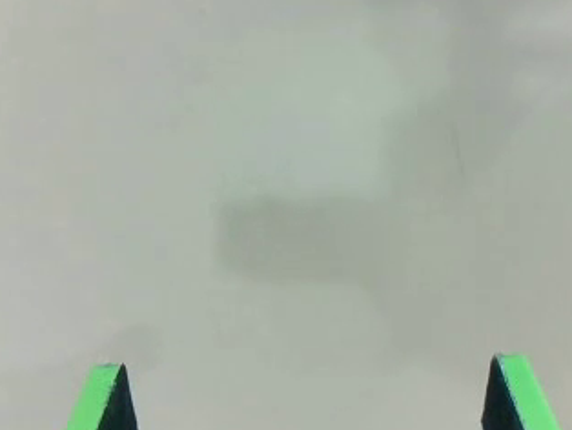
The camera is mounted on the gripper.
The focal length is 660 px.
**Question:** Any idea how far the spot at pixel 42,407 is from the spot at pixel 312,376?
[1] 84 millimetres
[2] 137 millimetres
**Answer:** 2

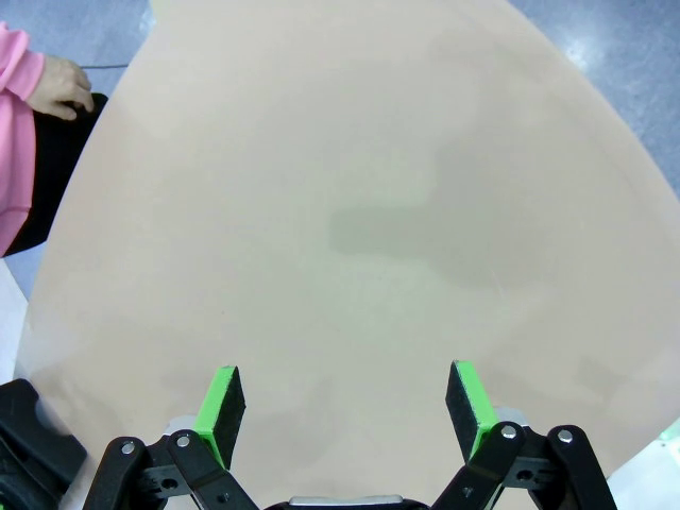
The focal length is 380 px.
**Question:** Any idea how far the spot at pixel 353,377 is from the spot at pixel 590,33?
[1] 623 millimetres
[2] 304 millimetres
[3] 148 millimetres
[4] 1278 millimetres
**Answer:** 4

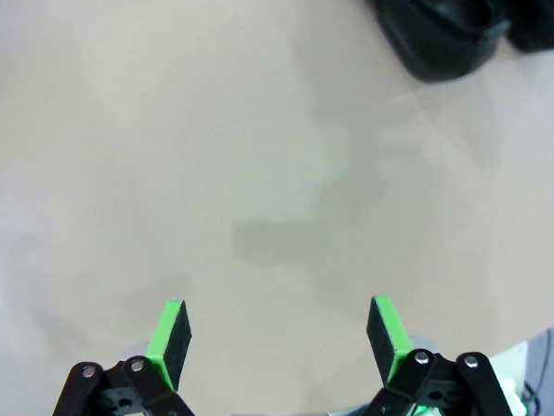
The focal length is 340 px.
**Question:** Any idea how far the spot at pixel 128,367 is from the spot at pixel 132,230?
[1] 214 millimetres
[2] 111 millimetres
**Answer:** 1

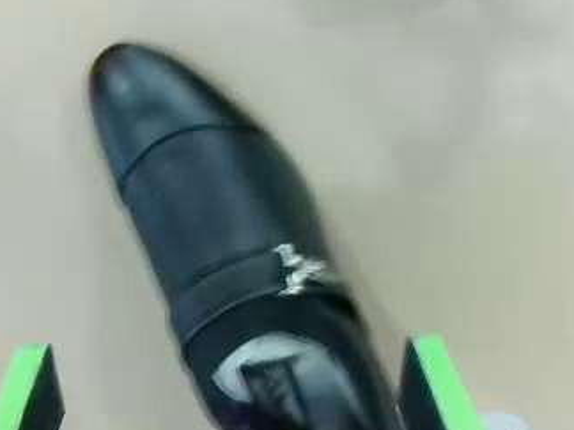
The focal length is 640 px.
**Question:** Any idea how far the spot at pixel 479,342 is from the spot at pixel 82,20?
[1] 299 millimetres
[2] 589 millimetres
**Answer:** 1

